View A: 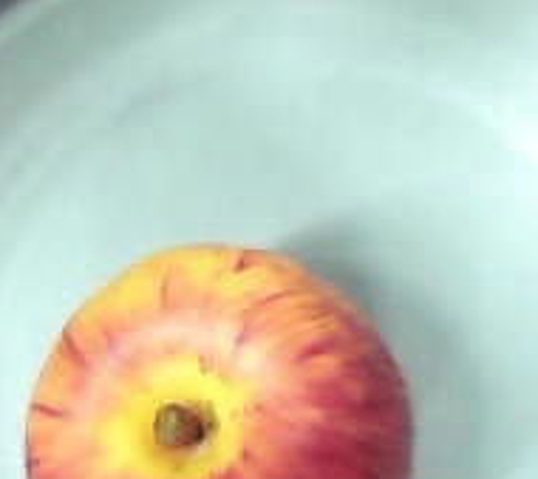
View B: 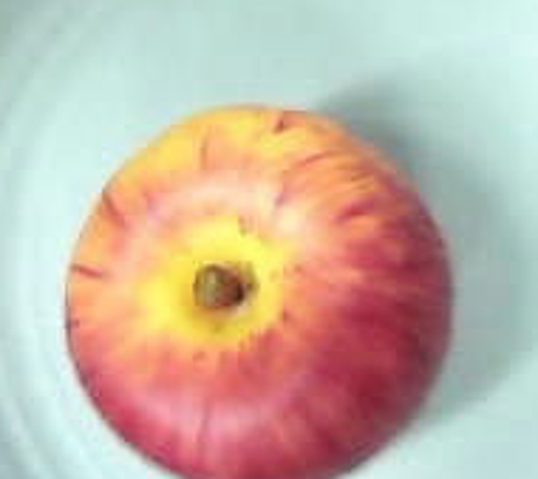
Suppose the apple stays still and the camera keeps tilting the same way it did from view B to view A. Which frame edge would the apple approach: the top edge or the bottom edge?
the bottom edge
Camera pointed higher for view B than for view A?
no
